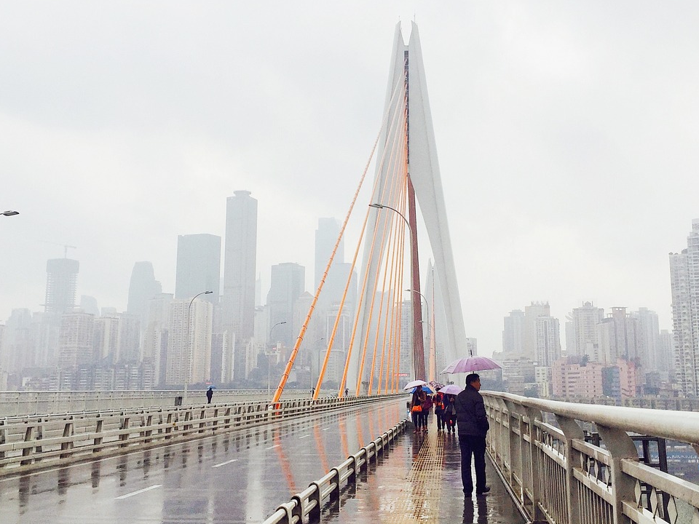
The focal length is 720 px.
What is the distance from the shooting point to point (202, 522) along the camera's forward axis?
949 cm

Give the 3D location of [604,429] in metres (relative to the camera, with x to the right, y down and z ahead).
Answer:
(1.54, 1.01, 4.26)

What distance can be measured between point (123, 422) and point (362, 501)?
513 inches

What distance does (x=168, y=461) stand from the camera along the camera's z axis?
1752cm

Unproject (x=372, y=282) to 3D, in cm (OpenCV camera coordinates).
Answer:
(173, 148, 5321)

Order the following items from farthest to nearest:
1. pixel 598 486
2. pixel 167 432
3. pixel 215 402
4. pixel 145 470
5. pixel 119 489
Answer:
1. pixel 215 402
2. pixel 167 432
3. pixel 145 470
4. pixel 119 489
5. pixel 598 486

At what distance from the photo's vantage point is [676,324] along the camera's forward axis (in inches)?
601

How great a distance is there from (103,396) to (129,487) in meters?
29.7

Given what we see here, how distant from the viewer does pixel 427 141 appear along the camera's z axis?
58804 millimetres

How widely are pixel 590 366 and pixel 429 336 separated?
50166mm

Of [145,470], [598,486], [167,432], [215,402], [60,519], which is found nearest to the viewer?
[598,486]

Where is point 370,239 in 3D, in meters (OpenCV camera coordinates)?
(1.57, -1.71, 53.25)

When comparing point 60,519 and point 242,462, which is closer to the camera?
point 60,519

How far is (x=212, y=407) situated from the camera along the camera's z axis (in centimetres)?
2977

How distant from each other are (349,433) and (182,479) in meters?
13.1

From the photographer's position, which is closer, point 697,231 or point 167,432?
point 697,231

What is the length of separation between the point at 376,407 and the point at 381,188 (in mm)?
16609

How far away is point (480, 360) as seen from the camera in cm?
1773

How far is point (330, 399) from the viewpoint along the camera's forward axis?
52104mm

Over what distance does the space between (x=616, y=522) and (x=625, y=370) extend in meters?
9.88

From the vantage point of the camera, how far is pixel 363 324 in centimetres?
5588

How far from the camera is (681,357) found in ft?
47.2

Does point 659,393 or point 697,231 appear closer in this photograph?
point 659,393
